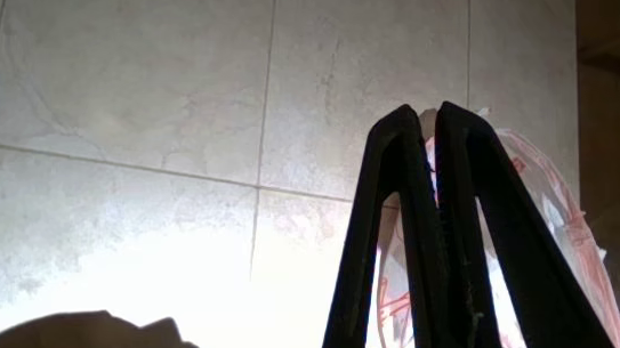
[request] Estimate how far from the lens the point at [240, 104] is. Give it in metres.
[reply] around 0.929 metres
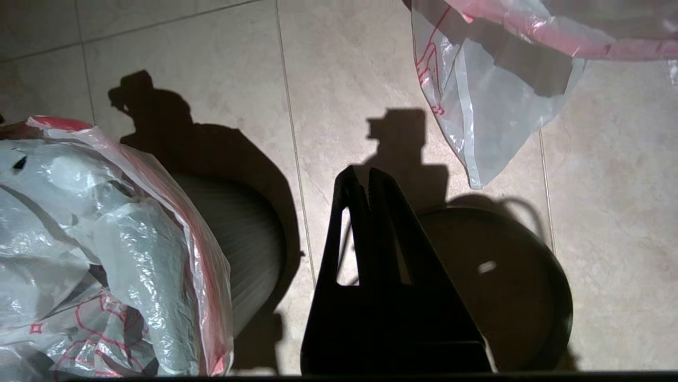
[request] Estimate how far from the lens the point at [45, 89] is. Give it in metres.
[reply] around 0.528 metres
